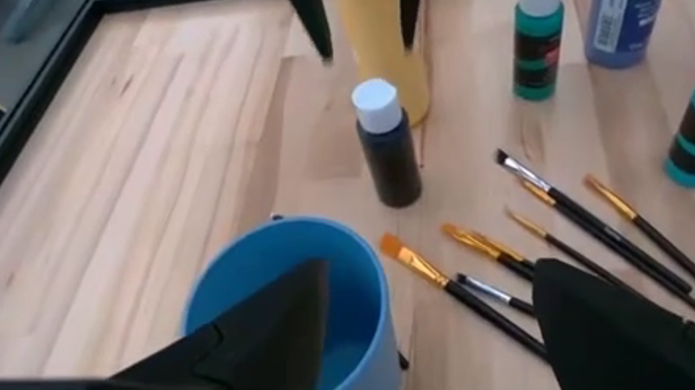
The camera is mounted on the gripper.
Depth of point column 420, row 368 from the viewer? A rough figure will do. 30 centimeters.
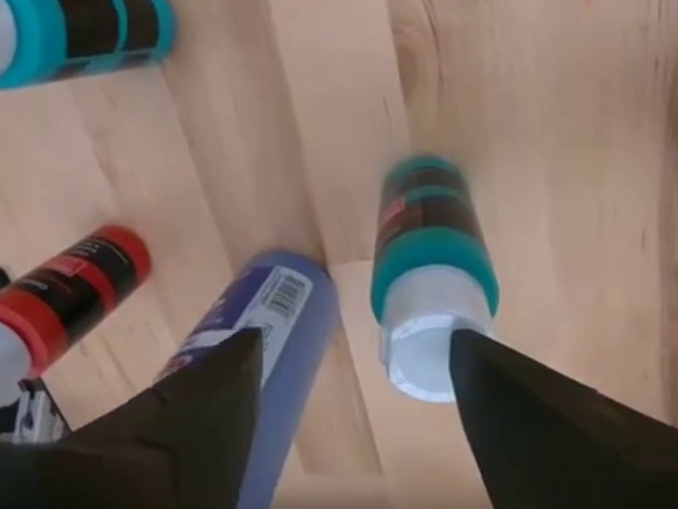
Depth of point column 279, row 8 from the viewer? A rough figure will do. 18 centimeters.
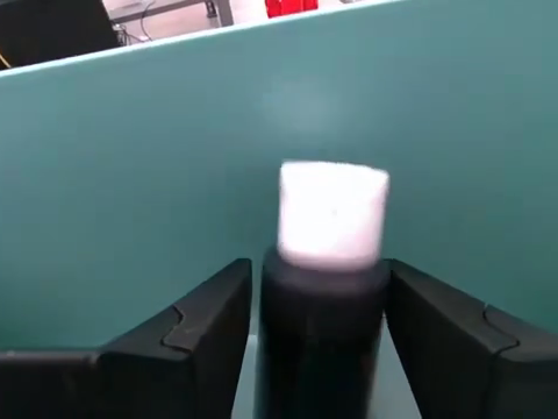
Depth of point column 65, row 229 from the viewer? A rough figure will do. 12 centimeters.
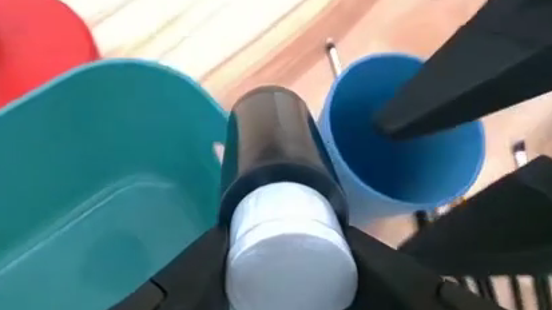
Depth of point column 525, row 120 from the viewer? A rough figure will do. 40 centimeters.
